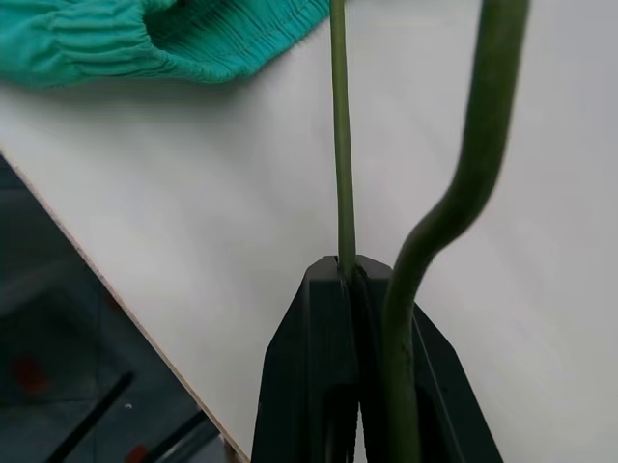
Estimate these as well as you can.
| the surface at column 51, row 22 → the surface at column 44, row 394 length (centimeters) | 90.0 |
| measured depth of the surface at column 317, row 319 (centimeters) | 6.7 |
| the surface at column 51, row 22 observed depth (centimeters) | 11.8 |
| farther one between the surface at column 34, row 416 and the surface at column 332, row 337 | surface at column 34, row 416 |
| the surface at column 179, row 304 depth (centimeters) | 14.4 |
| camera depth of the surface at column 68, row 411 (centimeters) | 78.5 |
